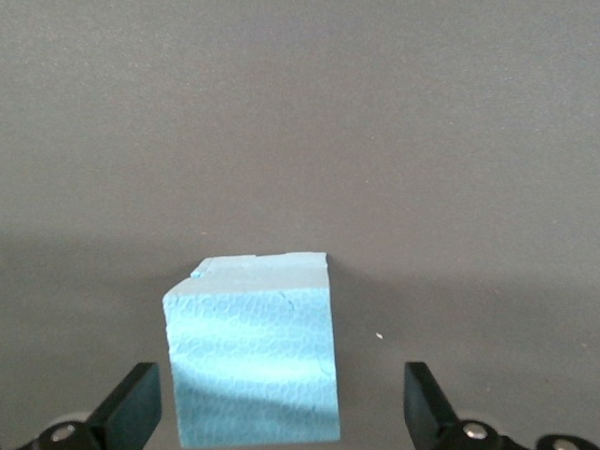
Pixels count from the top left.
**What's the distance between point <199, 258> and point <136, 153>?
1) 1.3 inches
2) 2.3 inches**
2

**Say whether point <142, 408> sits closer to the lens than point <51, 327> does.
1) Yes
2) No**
1

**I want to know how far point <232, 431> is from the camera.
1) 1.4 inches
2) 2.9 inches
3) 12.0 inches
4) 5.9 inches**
4

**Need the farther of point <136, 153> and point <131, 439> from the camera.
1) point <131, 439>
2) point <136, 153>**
2

